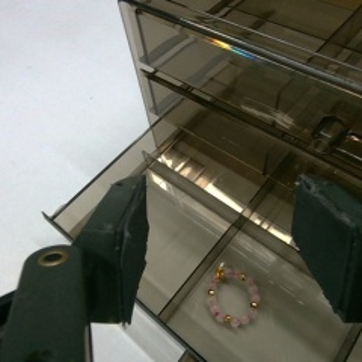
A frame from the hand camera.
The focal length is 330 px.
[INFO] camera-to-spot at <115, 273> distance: 71 mm
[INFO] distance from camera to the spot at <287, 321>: 156 mm
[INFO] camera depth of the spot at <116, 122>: 245 mm
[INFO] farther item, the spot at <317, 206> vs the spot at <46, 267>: The spot at <317, 206>
